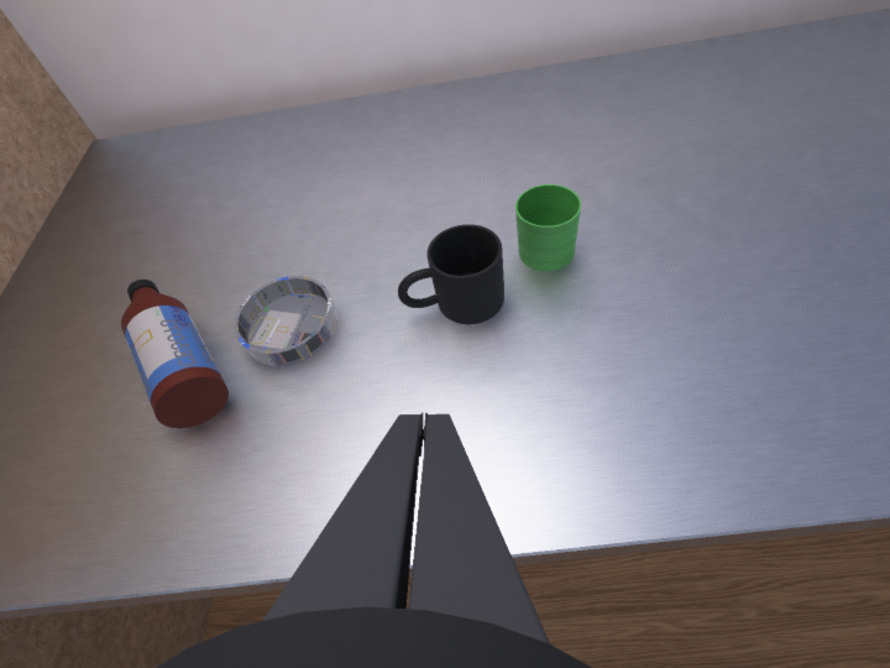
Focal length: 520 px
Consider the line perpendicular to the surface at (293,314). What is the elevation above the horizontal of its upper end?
90°

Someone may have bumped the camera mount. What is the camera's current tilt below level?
53°

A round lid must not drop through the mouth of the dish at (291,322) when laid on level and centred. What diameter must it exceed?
98 mm

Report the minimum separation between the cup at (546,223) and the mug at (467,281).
36 mm

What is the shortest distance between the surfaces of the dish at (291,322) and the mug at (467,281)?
77 mm

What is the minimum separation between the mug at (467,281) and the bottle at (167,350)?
188 mm

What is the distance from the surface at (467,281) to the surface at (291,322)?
215 mm

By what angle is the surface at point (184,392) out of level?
90°

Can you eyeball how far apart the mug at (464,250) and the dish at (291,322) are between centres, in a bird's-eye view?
201 mm

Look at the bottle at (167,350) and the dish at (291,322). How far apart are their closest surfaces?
31 mm

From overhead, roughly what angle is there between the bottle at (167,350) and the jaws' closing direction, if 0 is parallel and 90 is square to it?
55°

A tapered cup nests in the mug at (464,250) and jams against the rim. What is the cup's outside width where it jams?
68 mm

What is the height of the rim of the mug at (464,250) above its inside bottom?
68 mm

